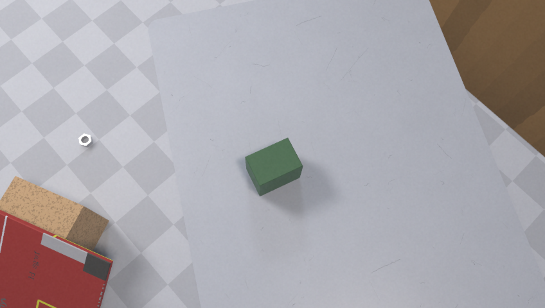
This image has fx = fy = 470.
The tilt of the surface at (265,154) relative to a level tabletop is 0°.
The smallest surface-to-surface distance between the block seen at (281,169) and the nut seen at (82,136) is 0.132 metres.
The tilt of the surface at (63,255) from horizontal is 35°.
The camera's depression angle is 72°.
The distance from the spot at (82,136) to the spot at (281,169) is 0.173 metres.
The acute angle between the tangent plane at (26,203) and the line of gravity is 90°.
